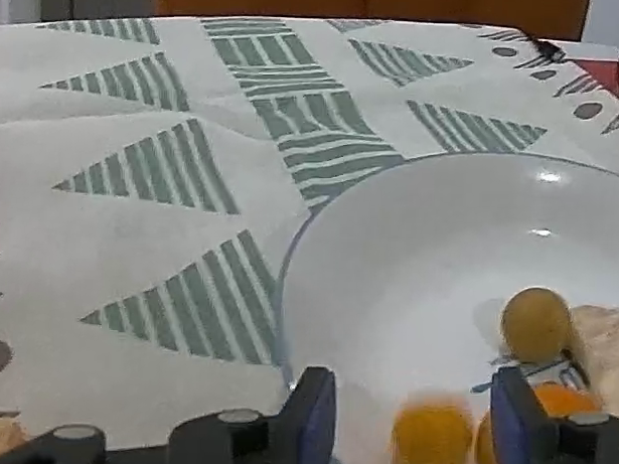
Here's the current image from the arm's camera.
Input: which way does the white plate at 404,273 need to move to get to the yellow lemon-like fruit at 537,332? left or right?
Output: Right
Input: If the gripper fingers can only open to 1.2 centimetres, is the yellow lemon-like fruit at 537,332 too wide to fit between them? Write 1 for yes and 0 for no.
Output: 1
